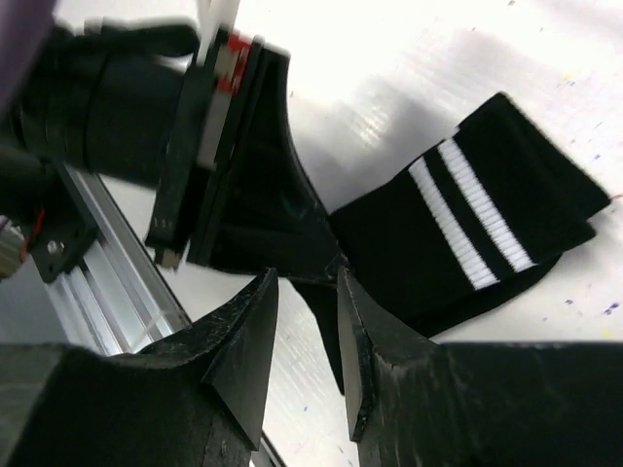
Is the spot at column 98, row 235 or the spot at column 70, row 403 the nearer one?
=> The spot at column 70, row 403 is nearer the lens.
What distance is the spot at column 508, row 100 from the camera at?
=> About 187 millimetres from the camera.
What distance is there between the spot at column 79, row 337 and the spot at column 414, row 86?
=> Looks like 317 millimetres.
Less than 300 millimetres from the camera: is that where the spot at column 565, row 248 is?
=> yes
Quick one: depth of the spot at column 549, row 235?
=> The camera is 168 millimetres from the spot at column 549, row 235.
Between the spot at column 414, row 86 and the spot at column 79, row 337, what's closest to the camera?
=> That would be the spot at column 414, row 86.
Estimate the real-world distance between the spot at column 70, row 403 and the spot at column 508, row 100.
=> Estimated: 207 millimetres.
